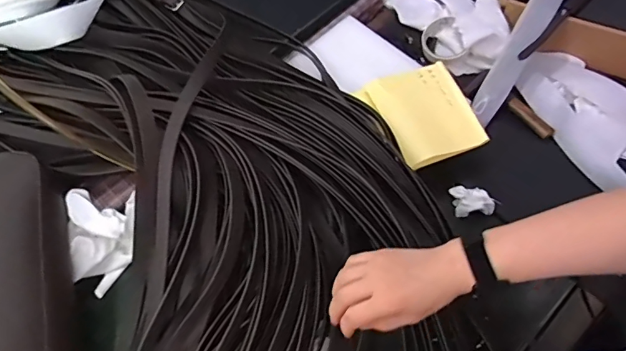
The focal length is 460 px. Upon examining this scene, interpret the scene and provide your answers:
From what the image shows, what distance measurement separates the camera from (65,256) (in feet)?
2.004

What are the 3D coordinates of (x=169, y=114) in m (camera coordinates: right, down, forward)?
(-0.189, -0.081, 0.603)

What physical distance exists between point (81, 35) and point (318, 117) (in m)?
0.423

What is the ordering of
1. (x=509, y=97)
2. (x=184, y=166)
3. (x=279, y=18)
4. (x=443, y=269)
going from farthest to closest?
(x=279, y=18) > (x=509, y=97) > (x=184, y=166) > (x=443, y=269)

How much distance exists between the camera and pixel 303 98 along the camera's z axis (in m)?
0.645

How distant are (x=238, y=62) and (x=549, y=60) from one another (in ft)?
1.619

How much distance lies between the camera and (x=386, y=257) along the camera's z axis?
470 millimetres

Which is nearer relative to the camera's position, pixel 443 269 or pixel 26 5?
pixel 443 269

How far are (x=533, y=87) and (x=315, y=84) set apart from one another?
0.349 meters

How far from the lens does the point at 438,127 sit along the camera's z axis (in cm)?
64.5

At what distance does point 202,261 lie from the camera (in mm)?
597

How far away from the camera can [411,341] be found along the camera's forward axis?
54.7cm

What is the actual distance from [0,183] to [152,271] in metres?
0.222

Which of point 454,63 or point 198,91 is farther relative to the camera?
point 454,63

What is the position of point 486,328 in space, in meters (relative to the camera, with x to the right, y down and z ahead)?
(0.207, 0.183, 0.543)

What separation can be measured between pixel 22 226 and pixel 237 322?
29.5 cm

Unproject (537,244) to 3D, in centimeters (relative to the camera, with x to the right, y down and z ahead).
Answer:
(20.5, 6.3, 41.6)

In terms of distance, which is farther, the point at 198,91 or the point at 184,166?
the point at 198,91

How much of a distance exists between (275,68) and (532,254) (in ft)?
1.424

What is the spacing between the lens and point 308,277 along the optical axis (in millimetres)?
574

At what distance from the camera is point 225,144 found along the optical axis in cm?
58.1

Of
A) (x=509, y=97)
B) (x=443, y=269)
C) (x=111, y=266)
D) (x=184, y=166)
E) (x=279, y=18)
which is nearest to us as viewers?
(x=443, y=269)

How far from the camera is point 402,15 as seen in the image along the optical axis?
823 millimetres
